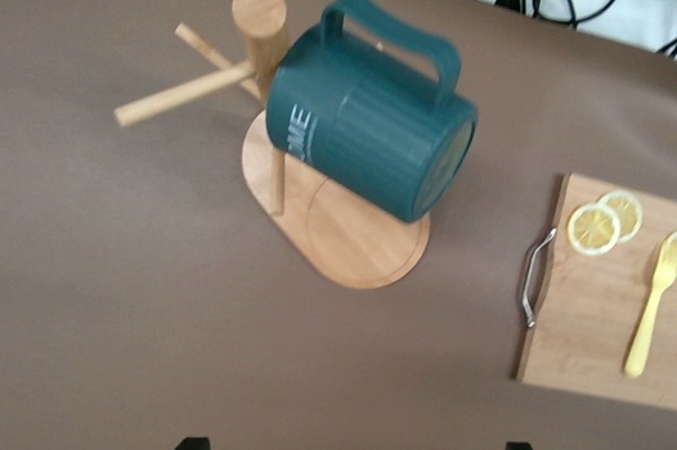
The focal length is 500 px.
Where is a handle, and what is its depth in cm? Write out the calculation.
Pixel: (639, 352)
Edges: (631, 377), (660, 290)
Apparent size = √((660 − 631)² + (377 − 290)²) = 92 px
True size ≈ 10.5 cm
Distance = focal length × true size / apparent size = 500 × 10.5 / 92 = 57.1 cm
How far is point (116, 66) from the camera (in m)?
0.478
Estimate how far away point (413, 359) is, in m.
0.550
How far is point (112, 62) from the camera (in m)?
0.477
